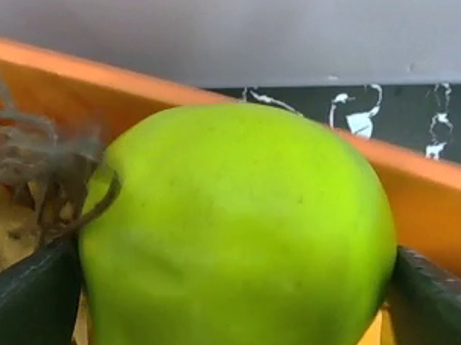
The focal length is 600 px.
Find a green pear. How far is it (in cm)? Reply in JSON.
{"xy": [228, 275], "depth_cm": 11.2}
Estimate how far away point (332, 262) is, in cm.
11.5
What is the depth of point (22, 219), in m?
0.174
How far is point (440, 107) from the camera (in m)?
0.328
